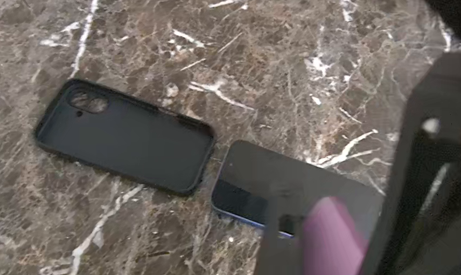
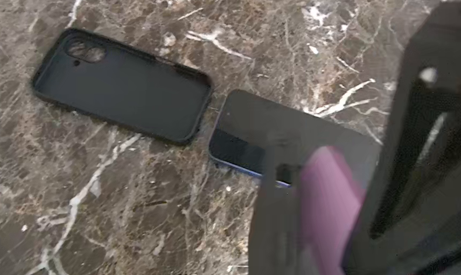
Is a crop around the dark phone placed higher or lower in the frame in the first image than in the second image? lower
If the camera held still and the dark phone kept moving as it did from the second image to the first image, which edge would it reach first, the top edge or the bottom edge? the bottom edge
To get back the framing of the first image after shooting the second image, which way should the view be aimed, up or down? up
